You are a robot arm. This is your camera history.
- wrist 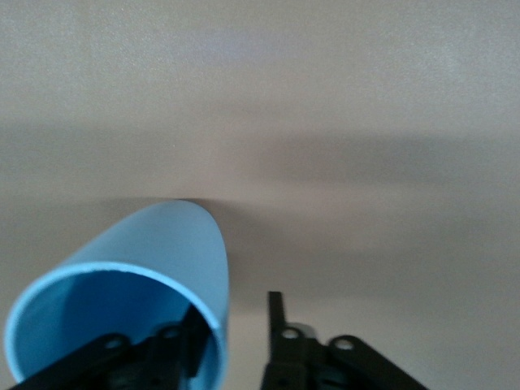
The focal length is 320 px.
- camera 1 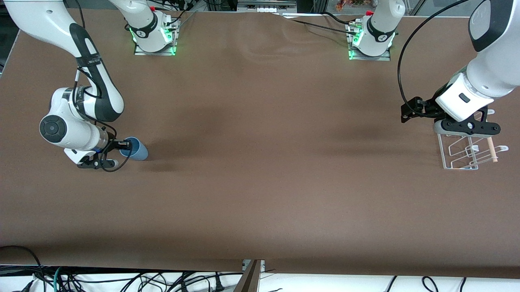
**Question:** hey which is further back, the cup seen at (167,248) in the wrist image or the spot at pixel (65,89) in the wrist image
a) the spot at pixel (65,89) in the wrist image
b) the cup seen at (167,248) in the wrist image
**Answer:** a)

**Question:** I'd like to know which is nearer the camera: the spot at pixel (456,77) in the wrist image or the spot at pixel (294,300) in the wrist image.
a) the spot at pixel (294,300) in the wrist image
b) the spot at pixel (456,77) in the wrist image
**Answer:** b)

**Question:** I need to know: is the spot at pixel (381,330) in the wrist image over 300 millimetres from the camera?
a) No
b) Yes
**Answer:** a)

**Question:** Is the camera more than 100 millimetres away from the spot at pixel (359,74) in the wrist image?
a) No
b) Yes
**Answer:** b)

